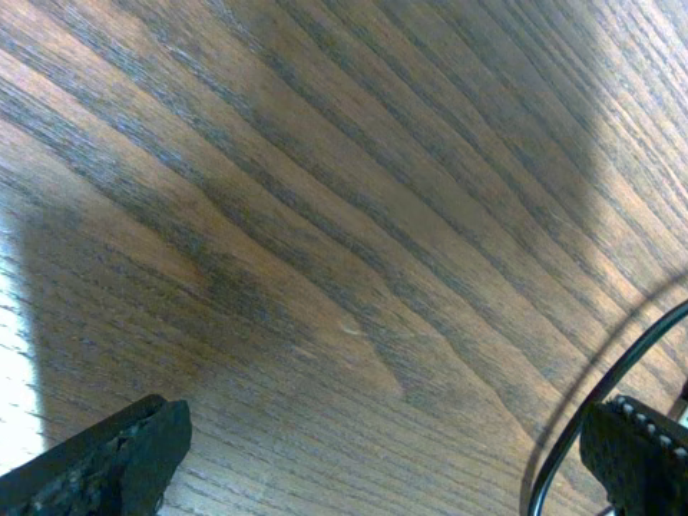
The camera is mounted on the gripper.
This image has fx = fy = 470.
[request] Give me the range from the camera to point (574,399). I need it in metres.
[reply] That's 0.147 metres.
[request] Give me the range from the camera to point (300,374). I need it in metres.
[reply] That's 0.118 metres.
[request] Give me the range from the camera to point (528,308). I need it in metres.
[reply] That's 0.136 metres.
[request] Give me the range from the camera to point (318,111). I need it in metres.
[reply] That's 0.110 metres.
